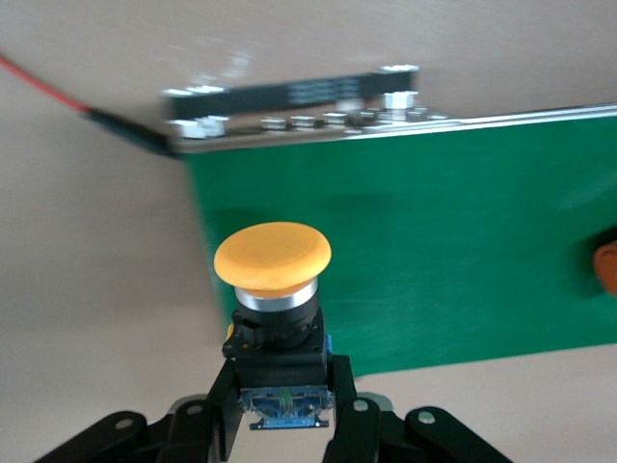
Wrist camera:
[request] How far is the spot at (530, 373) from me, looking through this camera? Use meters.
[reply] I'd say 0.354m.
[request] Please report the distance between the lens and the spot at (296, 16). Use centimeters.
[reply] About 20.8cm from the camera.
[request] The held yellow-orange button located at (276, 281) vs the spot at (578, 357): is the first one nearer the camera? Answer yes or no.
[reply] Yes
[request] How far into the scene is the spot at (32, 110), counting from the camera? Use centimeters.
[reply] About 21.7cm from the camera.
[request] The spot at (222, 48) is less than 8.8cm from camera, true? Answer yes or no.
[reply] No
